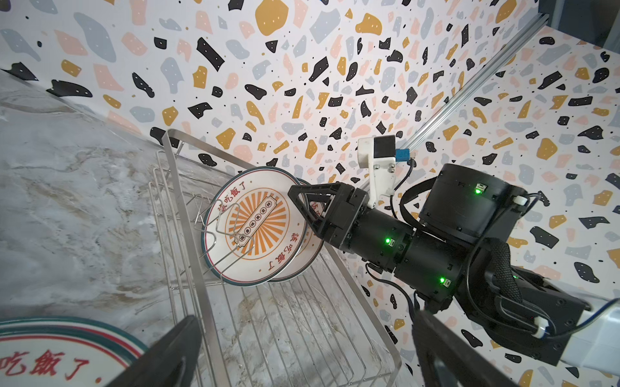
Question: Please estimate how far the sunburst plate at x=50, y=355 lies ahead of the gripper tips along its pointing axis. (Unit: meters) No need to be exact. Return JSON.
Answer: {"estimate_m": 0.04}

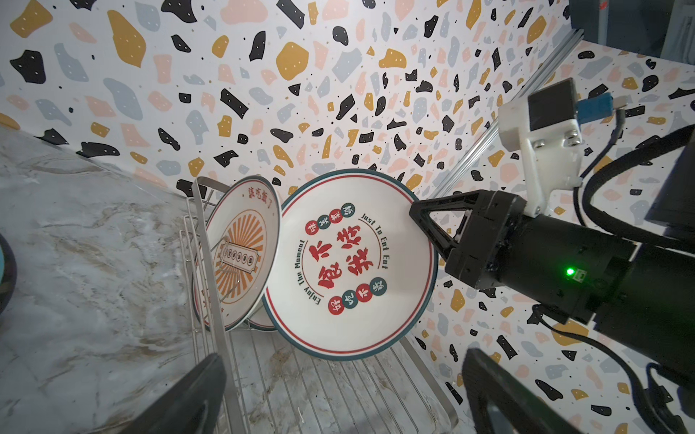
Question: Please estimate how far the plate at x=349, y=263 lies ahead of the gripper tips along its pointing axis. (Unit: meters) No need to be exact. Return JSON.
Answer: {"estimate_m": 0.18}

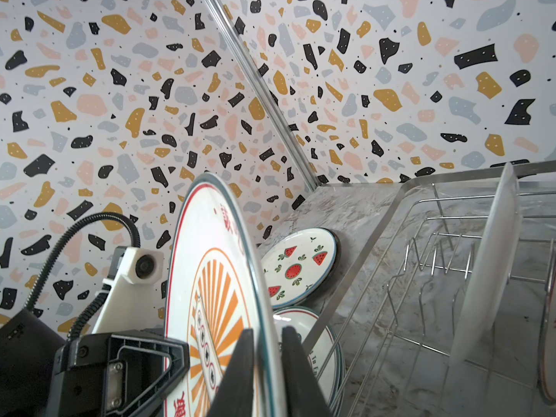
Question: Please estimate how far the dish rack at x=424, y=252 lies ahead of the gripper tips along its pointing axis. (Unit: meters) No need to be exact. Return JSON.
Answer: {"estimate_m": 0.27}

